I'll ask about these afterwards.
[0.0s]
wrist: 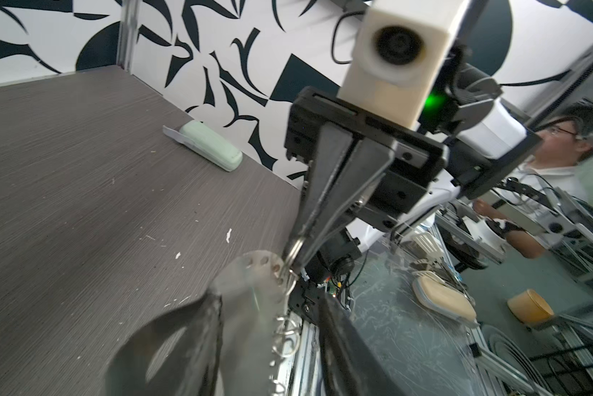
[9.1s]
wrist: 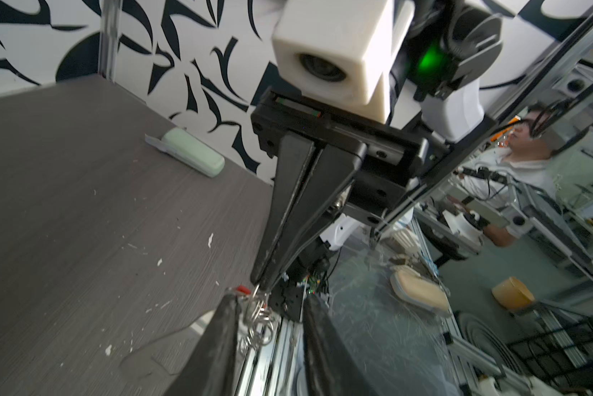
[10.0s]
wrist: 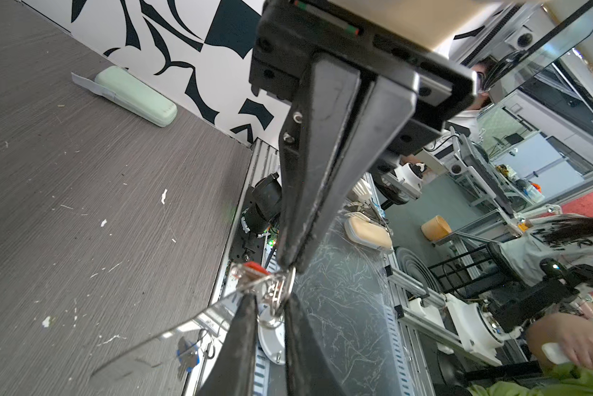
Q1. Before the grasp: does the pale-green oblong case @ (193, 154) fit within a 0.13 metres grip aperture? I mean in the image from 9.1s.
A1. Yes.

